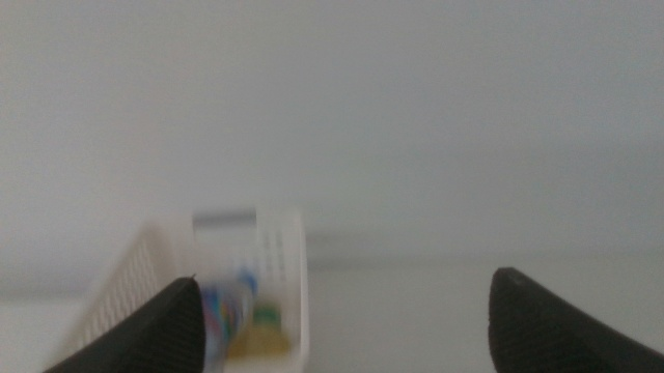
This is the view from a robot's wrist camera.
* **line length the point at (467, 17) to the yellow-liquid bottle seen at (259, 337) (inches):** 17
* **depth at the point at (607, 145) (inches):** 25
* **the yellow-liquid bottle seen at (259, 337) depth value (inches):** 19
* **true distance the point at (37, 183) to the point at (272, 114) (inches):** 13
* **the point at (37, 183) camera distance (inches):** 25
